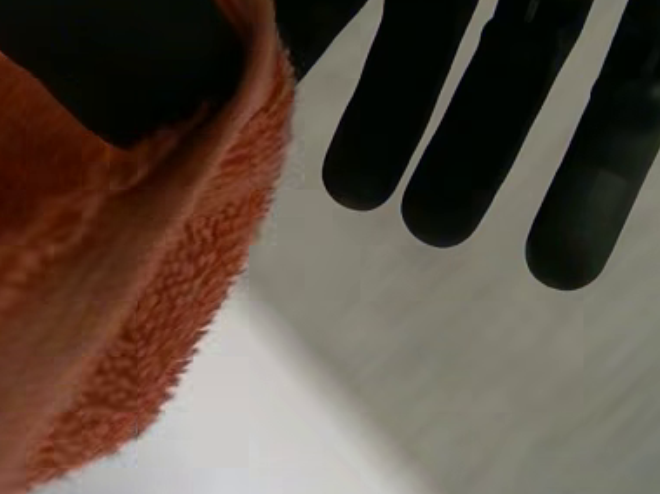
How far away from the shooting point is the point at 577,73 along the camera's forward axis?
20.67 inches

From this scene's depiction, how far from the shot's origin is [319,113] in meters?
0.580

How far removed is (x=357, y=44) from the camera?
566mm

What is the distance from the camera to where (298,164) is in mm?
591
